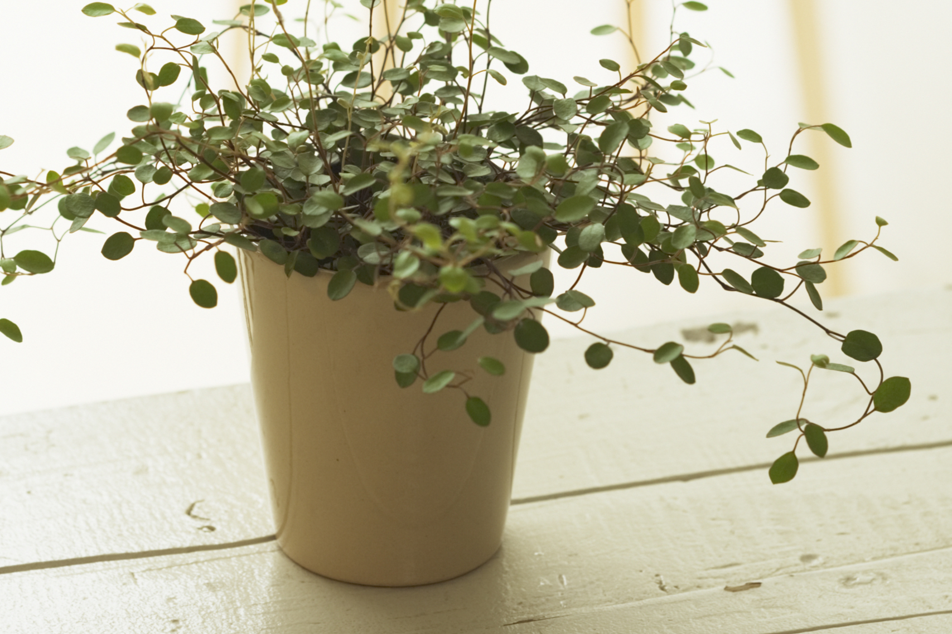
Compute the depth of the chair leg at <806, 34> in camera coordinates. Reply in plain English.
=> The camera sees the chair leg at <806, 34> at a depth of 2.28 m.
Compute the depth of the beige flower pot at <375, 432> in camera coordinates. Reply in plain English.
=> The camera sees the beige flower pot at <375, 432> at a depth of 1.37 m.
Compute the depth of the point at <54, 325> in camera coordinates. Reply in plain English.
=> The camera sees the point at <54, 325> at a depth of 2.29 m.
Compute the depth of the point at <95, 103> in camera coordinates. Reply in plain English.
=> The camera sees the point at <95, 103> at a depth of 2.60 m.
